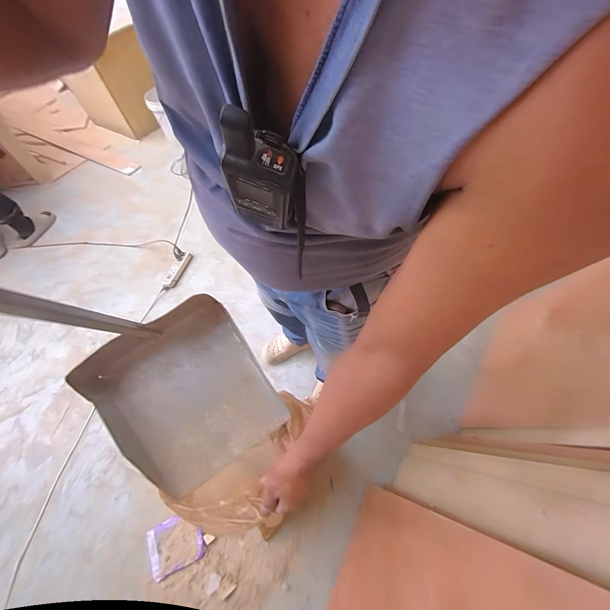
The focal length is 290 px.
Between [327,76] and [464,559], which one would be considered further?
[464,559]

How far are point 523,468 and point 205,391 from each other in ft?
2.57

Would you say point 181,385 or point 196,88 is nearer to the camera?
point 196,88

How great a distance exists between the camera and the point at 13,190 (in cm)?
199.6

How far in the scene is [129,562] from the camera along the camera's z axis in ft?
3.14

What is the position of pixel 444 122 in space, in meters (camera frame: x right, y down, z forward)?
(0.065, -0.085, 0.136)

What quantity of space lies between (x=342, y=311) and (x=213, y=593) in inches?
38.48

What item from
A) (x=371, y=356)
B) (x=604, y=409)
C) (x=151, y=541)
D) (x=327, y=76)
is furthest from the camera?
(x=151, y=541)

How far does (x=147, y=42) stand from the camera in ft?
0.65

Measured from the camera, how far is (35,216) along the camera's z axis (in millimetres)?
1825

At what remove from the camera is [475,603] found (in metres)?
0.52

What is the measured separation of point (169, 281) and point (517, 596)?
1595 mm

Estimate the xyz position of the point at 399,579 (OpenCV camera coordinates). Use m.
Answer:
(0.218, 0.633, 0.675)

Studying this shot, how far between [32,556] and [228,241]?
4.419 feet

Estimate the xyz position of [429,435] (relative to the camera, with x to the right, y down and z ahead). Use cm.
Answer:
(44.7, 46.7, 105.0)

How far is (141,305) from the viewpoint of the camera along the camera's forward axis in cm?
145.7

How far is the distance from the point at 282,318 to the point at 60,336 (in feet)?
3.79

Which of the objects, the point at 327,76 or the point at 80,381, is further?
the point at 80,381

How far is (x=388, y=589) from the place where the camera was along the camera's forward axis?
689 millimetres

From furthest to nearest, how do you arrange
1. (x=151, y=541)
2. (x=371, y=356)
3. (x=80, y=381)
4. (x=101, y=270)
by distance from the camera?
1. (x=101, y=270)
2. (x=151, y=541)
3. (x=80, y=381)
4. (x=371, y=356)

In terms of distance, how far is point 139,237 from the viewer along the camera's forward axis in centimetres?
175.9

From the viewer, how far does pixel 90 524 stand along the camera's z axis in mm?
1010

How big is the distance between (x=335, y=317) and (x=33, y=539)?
4.345 feet
